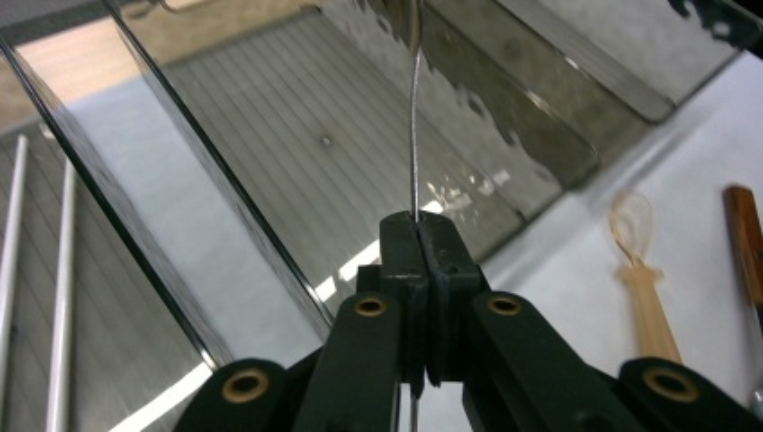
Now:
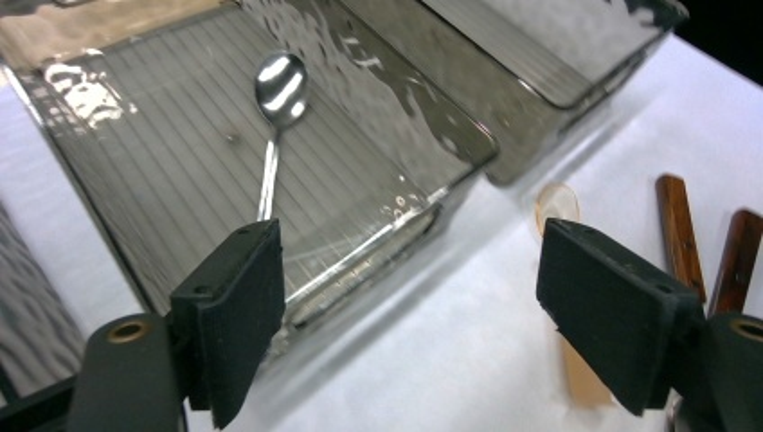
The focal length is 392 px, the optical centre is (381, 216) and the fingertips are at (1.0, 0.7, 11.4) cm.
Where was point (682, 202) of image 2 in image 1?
[752, 213]
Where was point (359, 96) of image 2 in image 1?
[443, 102]
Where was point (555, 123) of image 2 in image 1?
[640, 135]
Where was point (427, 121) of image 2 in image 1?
[517, 131]
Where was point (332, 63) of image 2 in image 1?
[417, 71]
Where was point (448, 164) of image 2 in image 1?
[536, 171]
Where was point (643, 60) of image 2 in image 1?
[717, 76]
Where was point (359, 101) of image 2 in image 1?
[442, 107]
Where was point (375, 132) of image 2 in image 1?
[455, 136]
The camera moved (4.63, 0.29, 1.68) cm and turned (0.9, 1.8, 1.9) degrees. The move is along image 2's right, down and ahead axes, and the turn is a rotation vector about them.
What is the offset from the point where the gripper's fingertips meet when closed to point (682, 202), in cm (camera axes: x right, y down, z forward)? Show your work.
Same point in image 1: (752, 213)
Lens distortion: small
Without the rotation = (752, 213) rotated by (-0.9, -1.8, -1.9) degrees = (729, 207)
Disparity in x = 729 - 682 = 47 px
Pixels from centre = 729 - 381 = 348 px
Depth = (focal length * move right - pixels from centre * move ahead) / disparity = (392 * 4.63 - 348 * 1.68) / 47 = (1814.96 - 584.64) / 47 = 1230.32 / 47 = 26.2 cm
Right of the camera ≈ 20.5 cm
Down from the camera ≈ -0.9 cm
Offset = (right, down, depth) - fingertips = (20.5, -0.9, 26.2) - (1.0, 0.7, 11.4) = (19.5, -1.6, 14.8) cm
Between the fingers? no
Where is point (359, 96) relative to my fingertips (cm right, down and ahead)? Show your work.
Same point in image 1: (443, 102)
Lens distortion: small
Without the rotation = (443, 102) rotated by (-0.9, -1.8, -1.9) degrees = (427, 107)
Disparity in x = 427 - 359 = 68 px
Pixels from centre = 427 - 381 = 46 px
Depth = (focal length * move right - pixels from centre * move ahead) / disparity = (392 * 4.63 - 46 * 1.68) / 68 = (1814.96 - 77.28) / 68 = 1737.68 / 68 = 25.6 cm
Right of the camera = (x - centre x) * depth / focal length = (359 - 381) * 25.6 / 392 = -1.4 cm
Down from the camera = (y - centre y) * depth / focal length = (96 - 216) * 25.6 / 392 = -7.8 cm
Offset = (right, down, depth) - fingertips = (-1.4, -7.8, 25.6) - (1.0, 0.7, 11.4) = (-2.4, -8.5, 14.2) cm
Between the fingers? no
